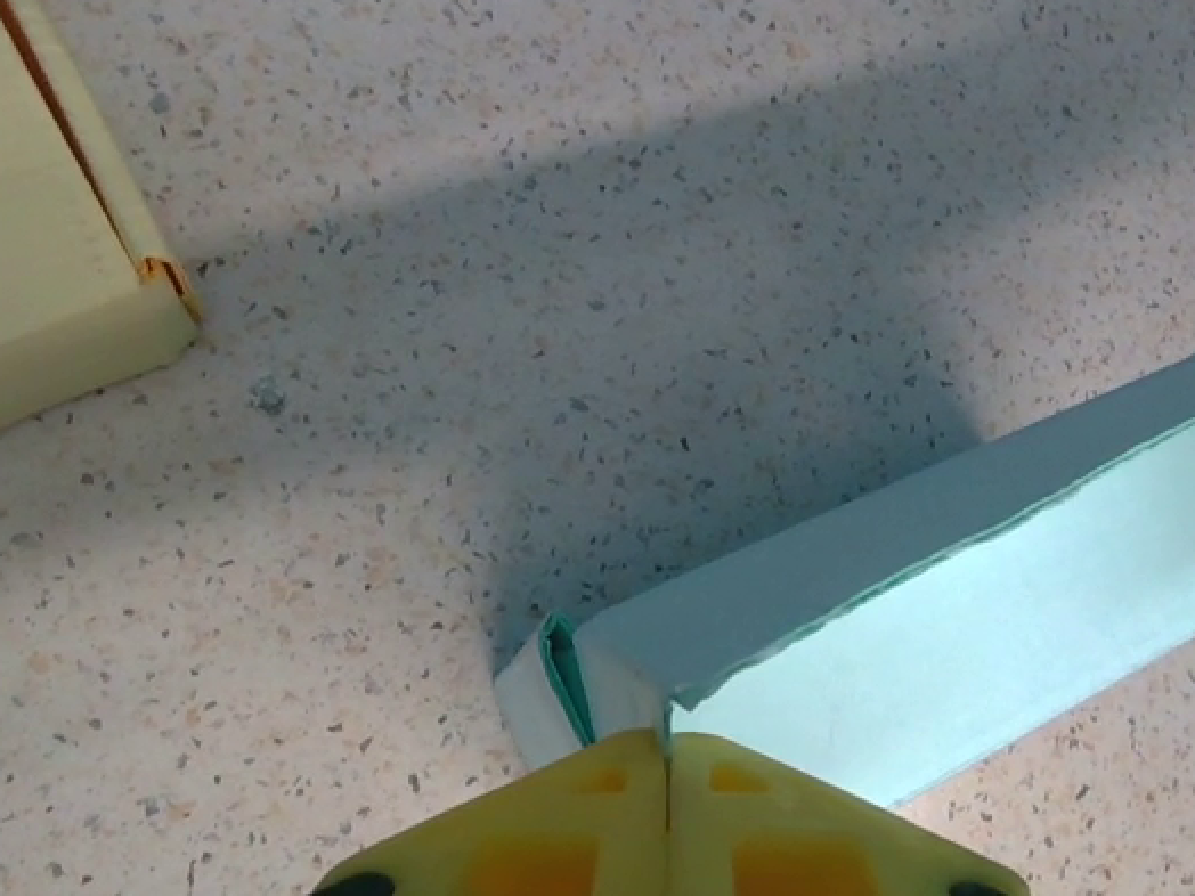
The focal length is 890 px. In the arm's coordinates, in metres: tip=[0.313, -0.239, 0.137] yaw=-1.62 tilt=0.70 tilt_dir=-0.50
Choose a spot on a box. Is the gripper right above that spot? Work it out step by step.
Box: at (1025, 573)
Spot straight below the gripper: (496, 675)
Offset right in the picture ≈ 0.060 m
Offset up in the picture ≈ 0.023 m
Picture right, in the arm's axes = (cos(yaw), sin(yaw)) = (cos(-1.62), sin(-1.62)) = (-0.049, -0.999)
Picture up, in the arm's axes = (-sin(yaw), cos(yaw)) = (0.999, -0.049)
Move = offset right × picture right + offset up × picture up = 0.060 × (-0.049, -0.999) + 0.023 × (0.999, -0.049) = (0.020, -0.061) m
Goal = tip + move = (0.313, -0.239) + (0.020, -0.061) = (0.333, -0.300) m
Distance to move = √(0.020² + (-0.061)²) = 0.064 m
Lined up (within 0.02 m)? 0.064 ≥ 0.02, so no
